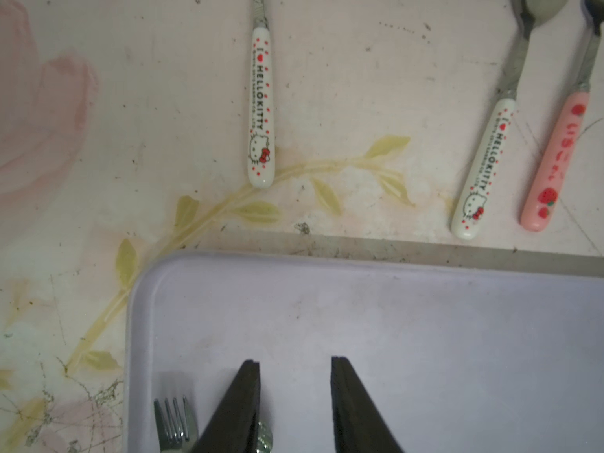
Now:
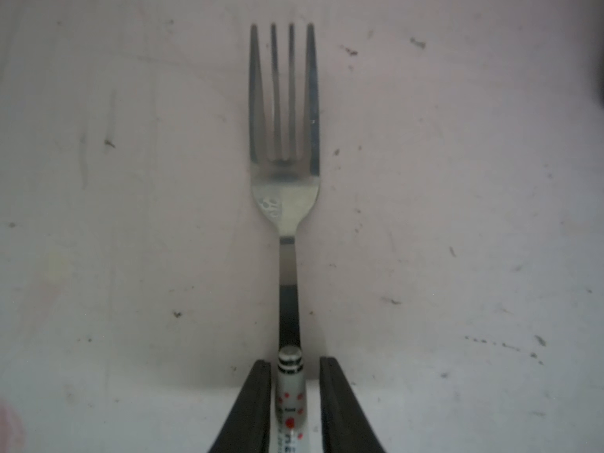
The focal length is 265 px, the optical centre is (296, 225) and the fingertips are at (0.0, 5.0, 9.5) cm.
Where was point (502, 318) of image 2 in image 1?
[401, 10]
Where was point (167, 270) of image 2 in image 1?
out of view
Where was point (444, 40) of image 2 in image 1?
out of view
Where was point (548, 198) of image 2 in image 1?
out of view
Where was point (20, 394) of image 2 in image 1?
[96, 56]
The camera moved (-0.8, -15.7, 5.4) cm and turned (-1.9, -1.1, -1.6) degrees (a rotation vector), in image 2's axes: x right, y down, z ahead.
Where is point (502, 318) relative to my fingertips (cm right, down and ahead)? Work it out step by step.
In image 1: (401, 10)
Lens distortion: small, but non-square pixels can throw off triangulation
Estimated depth ≈ 9.9 cm
Right of the camera ≈ 7.8 cm
Down from the camera ≈ 3.3 cm
From the fingertips = (right, down, depth) − fingertips = (7.8, 3.3, 9.9) − (0.0, 5.0, 9.5) = (7.8, -1.7, 0.4) cm
Between the fingers? no
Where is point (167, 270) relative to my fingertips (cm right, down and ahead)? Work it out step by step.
In image 1: out of view, so can't triangulate
Estimated depth ≈ 9.3 cm
Right of the camera = (x − centre x) × depth / focal length = (167 − 296) × 9.3 / 265 = -4.5 cm
Down from the camera = (y − centre y) × depth / focal length = (270 − 225) × 9.3 / 265 = 1.6 cm
From the fingertips = (right, down, depth) − fingertips = (-4.5, 1.6, 9.3) − (0.0, 5.0, 9.5) = (-4.5, -3.4, -0.2) cm
Between the fingers? no
